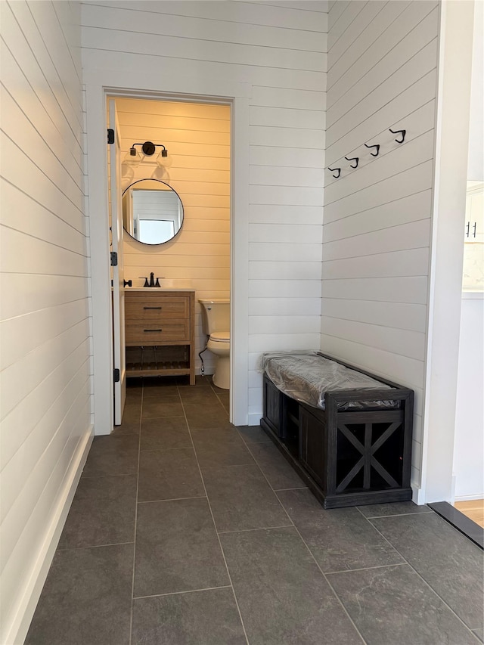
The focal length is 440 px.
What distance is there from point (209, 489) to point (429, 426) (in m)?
1.03

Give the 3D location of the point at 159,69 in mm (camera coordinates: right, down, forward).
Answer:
(-495, -1525, 2662)

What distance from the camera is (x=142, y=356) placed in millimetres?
4355

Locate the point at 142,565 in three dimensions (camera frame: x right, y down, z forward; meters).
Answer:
(-0.34, 0.83, 1.51)

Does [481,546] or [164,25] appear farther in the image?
[164,25]

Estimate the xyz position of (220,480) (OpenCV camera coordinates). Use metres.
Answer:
(-0.11, 0.78, 2.16)

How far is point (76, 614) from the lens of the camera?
1.28 metres

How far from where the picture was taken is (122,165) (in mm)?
4223

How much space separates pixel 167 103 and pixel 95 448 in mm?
3230

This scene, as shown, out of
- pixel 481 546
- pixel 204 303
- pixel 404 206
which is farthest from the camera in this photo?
pixel 204 303

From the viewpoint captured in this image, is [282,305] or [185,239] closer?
[282,305]

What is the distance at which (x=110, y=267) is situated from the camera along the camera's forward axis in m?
2.75

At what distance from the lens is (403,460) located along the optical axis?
6.39 ft

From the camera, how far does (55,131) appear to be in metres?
1.78

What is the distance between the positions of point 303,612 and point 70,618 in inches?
26.6

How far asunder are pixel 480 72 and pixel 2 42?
1.89 metres

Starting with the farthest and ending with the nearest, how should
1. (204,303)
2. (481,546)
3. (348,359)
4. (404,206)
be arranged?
(204,303), (348,359), (404,206), (481,546)

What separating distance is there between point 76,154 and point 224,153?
2.30m

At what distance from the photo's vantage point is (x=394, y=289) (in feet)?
6.84

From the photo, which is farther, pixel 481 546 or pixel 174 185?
pixel 174 185

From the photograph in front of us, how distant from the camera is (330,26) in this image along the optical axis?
2822mm

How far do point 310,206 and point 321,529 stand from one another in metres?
2.01

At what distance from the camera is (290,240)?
9.66ft
